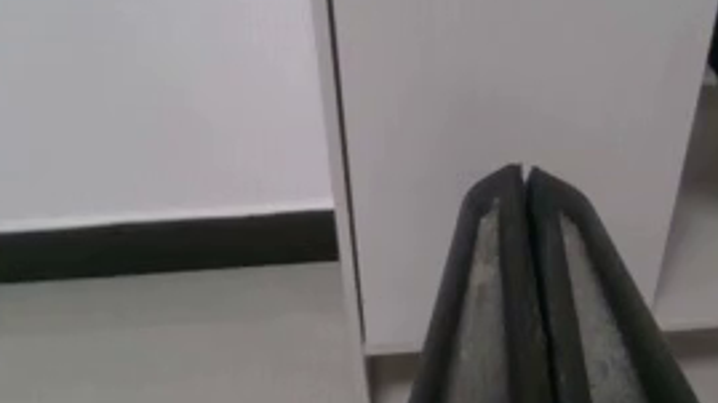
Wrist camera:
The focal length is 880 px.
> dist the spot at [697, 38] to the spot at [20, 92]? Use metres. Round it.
0.57 m
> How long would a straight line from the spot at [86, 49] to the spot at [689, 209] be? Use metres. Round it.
0.54 m
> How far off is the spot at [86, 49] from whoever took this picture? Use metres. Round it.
0.77 m
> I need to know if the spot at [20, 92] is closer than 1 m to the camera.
Yes
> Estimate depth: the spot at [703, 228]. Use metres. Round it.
0.75 m
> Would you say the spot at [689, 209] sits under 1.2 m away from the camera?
Yes
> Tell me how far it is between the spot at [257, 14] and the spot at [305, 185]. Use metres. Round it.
0.18 m
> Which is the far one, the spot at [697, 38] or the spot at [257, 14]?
The spot at [257, 14]
